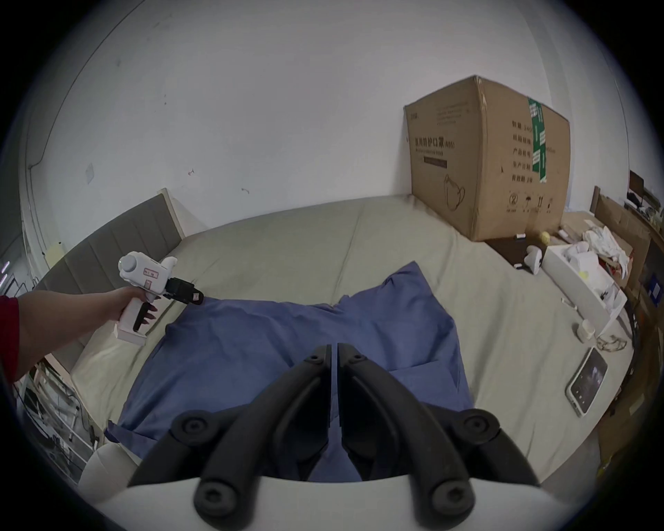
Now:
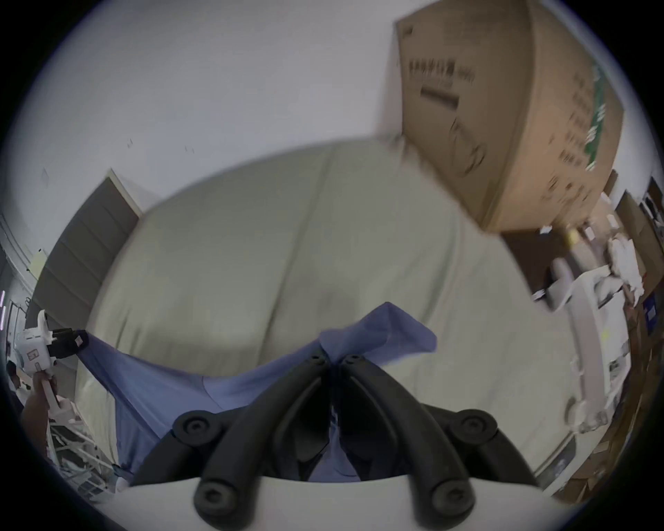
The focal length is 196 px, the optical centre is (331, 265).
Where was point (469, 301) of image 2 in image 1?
[466, 271]
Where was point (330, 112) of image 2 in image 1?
[359, 175]
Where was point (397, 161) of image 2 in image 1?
[410, 209]
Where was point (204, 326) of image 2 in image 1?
[277, 293]
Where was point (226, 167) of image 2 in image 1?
[273, 210]
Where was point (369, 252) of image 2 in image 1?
[398, 252]
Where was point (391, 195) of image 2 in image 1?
[408, 226]
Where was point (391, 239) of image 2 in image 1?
[411, 246]
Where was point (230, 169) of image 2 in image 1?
[277, 212]
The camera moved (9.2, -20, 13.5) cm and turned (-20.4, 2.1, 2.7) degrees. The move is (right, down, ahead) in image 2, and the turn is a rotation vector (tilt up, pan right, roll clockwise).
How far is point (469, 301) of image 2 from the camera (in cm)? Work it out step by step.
In image 1: (466, 271)
Lens distortion: too large to triangulate
Depth ≈ 25.7 cm
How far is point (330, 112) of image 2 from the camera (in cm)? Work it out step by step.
In image 1: (359, 175)
Lens distortion: too large to triangulate
Depth ≈ 61.1 cm
